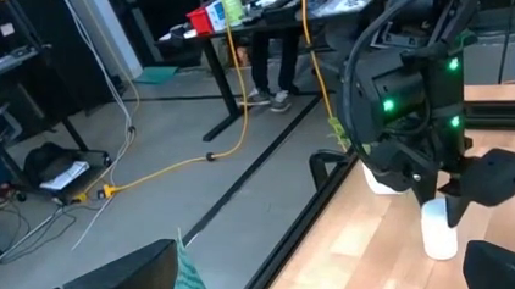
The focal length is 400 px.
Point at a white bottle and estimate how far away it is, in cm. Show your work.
Pixel: (438, 229)
Edges: (421, 229), (455, 227)
Size in the image = sqrt((455 - 421)**2 + (229 - 227)**2) = 34 px
Actual size ~ 4.1 cm
Depth = focal length * actual size / size in the image = 400 * 4.1 / 34 = 48.2 cm
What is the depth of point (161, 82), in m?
5.40
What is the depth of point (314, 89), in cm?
346.1
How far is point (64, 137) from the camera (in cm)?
403.8
